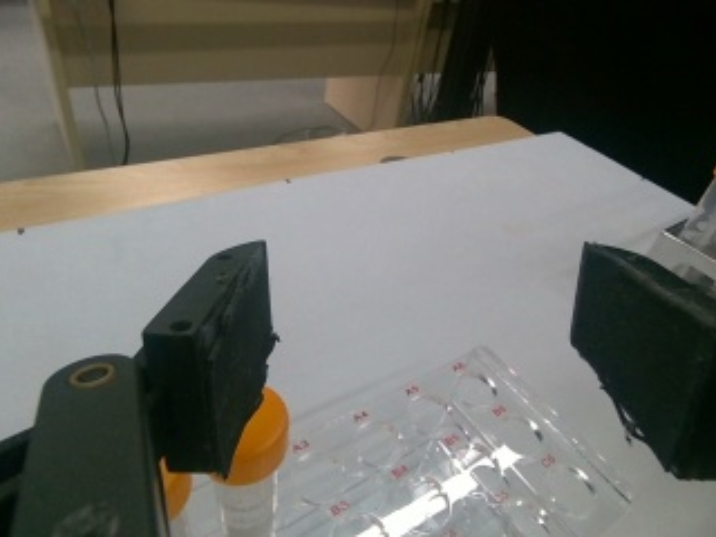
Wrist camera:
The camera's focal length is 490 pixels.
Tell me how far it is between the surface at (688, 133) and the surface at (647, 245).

79.4 cm

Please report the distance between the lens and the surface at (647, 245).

43.9 cm

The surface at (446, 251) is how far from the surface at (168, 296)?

20.5 cm

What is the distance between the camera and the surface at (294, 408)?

25.4 cm

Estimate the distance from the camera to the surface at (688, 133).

103.1 cm

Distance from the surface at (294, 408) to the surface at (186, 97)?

227.4 cm

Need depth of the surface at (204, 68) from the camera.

149.0 cm

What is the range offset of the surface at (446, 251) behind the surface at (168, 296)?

8.1 cm

